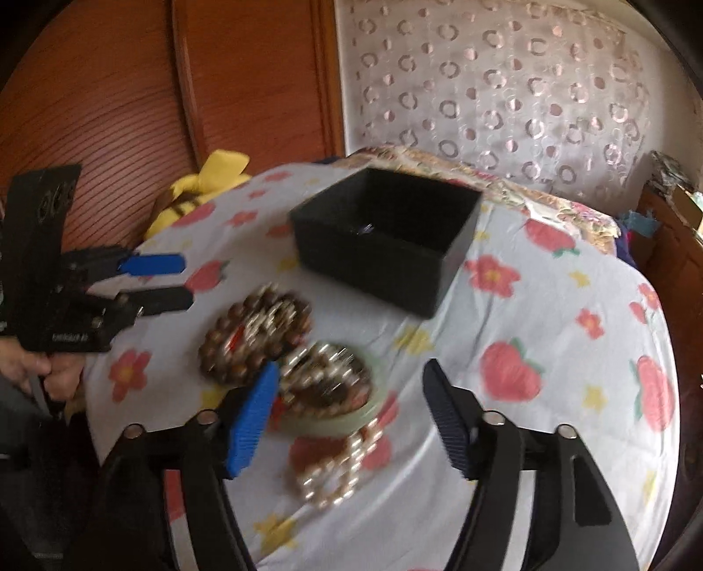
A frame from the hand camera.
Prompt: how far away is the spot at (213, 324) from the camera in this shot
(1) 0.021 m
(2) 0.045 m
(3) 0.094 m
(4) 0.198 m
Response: 4

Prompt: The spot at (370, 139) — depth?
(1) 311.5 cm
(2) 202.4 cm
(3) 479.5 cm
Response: 2

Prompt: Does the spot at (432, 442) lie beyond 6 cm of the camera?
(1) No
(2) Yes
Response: 2

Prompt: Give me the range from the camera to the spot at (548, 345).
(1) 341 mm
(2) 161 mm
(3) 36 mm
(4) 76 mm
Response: 2

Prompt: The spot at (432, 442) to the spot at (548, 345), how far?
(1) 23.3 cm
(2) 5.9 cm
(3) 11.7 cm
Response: 3

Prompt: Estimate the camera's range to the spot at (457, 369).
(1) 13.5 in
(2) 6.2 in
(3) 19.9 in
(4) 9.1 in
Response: 2

